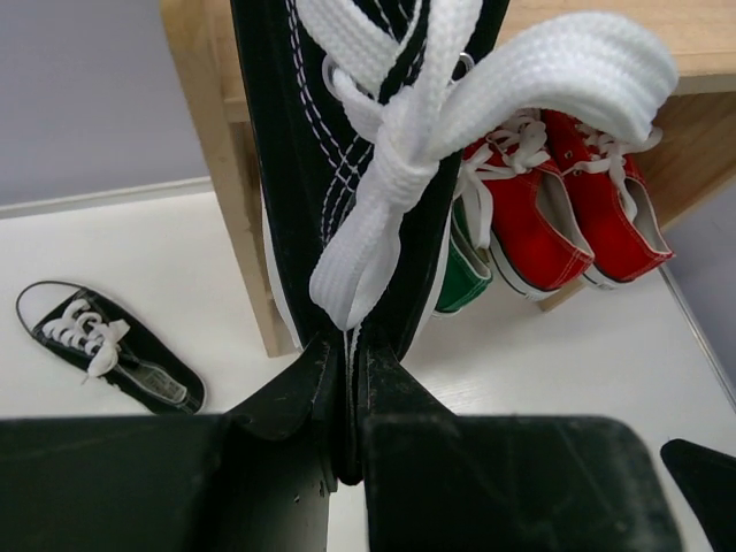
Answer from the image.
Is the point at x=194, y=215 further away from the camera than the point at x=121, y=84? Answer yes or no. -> Yes.
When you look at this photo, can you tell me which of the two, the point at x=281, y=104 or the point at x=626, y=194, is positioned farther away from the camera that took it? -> The point at x=626, y=194.
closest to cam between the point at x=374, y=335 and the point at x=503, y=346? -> The point at x=374, y=335.
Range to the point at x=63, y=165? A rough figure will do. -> 57 centimetres.
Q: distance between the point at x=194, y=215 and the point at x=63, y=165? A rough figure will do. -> 17 centimetres.
